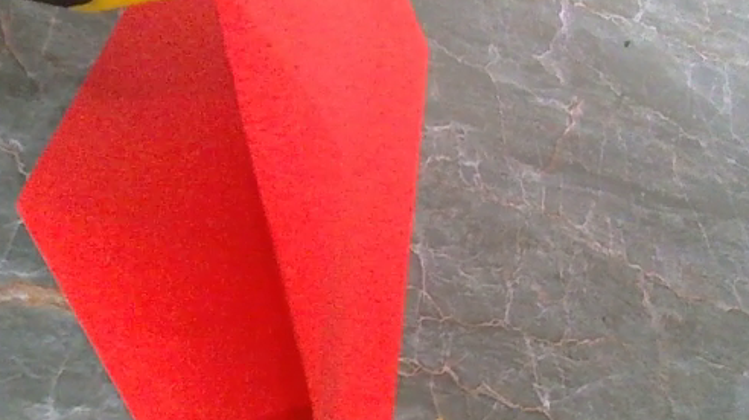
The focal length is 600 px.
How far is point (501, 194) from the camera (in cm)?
17.5
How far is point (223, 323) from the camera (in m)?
0.129
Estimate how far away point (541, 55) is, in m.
0.211
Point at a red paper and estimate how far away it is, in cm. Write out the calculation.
Pixel: (218, 194)
Opposite edges: (38, 163), (411, 201)
Size in the image = √((411 - 38)² + (201 - 163)²) = 375 px
Actual size ≈ 9.3 cm
Distance = focal length · actual size / size in the image = 600 · 9.3 / 375 = 14.9 cm
